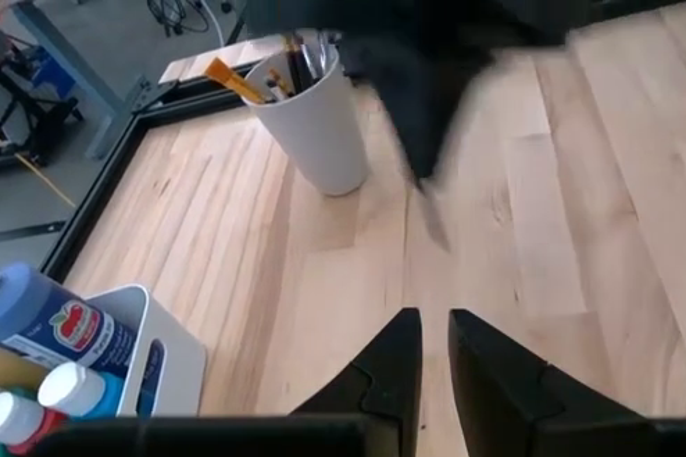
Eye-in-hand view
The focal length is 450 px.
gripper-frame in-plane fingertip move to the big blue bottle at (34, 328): left: 23.2cm; down: 8.0cm
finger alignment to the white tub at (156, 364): left: 17.6cm; down: 12.2cm
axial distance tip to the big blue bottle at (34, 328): 14.3cm
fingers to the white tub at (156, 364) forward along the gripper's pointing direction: 16.7cm
